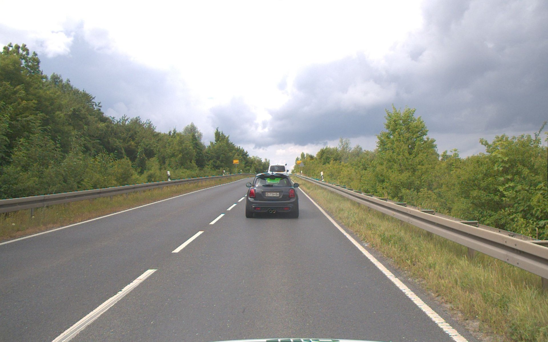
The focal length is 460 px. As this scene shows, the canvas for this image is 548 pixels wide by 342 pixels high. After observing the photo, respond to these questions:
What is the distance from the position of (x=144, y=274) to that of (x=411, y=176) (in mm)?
13050

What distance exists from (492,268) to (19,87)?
33083 mm

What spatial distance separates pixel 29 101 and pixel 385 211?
27.5 metres

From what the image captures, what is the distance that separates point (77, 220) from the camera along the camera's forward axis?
1329 centimetres

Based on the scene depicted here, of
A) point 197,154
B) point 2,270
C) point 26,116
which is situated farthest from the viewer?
point 197,154

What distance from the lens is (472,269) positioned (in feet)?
19.9

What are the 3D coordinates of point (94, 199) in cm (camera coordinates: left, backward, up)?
(686, -1719, -113)

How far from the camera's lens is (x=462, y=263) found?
6.63 meters

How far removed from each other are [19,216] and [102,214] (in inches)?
122

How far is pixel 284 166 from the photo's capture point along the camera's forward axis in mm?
42098

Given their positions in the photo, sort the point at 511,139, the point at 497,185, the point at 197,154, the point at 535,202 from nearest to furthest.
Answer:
1. the point at 535,202
2. the point at 497,185
3. the point at 511,139
4. the point at 197,154

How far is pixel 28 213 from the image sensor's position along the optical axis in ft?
41.5

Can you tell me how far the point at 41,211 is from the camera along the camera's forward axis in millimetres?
13726

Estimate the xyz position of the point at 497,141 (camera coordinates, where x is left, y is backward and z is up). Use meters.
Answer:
(-4.91, -10.33, 0.57)

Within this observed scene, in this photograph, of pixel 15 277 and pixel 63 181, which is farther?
pixel 63 181

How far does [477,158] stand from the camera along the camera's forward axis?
10.8m

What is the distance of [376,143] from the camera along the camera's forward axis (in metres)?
22.1

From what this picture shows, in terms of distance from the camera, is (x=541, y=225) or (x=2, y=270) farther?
(x=541, y=225)

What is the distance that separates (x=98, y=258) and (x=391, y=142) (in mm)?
15852

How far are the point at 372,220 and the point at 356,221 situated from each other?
2.29 ft

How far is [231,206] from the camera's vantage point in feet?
63.5

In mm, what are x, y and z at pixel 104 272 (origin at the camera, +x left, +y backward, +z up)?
(2604, -6886, -1486)

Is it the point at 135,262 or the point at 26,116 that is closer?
the point at 135,262
